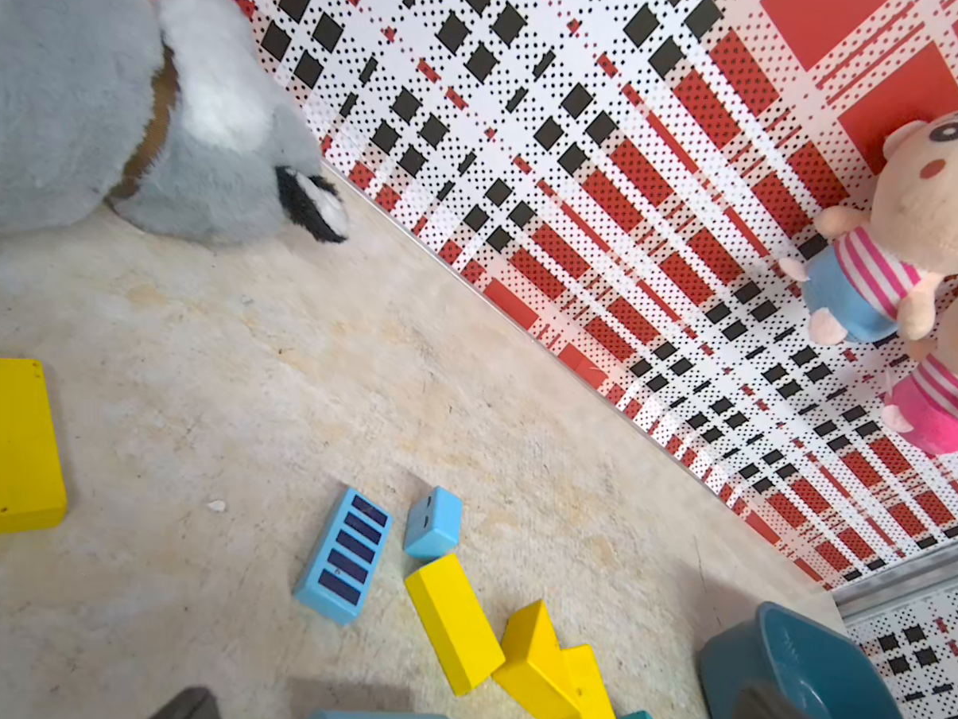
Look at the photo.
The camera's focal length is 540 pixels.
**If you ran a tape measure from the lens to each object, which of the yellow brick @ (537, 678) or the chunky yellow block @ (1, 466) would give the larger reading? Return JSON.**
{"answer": "the yellow brick"}

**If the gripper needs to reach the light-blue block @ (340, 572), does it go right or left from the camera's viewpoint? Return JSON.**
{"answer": "left"}

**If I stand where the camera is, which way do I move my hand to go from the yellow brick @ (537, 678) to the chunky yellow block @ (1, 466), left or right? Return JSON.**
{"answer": "left"}

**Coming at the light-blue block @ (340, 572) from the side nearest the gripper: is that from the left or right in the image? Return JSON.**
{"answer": "right"}

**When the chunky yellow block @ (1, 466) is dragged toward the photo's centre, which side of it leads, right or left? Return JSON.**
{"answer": "right"}

